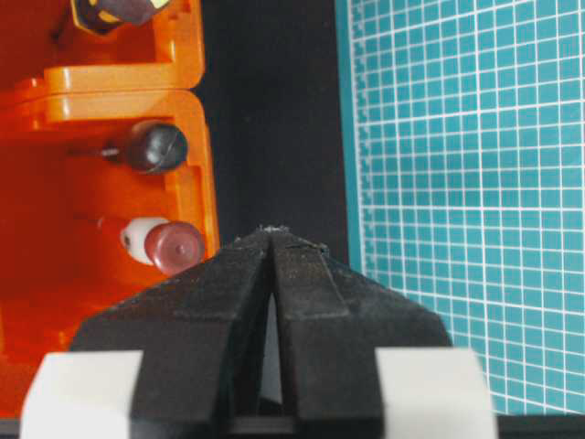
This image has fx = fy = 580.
Depth comparison of the spot at (162, 95) and the spot at (540, 187): the farther is the spot at (540, 187).
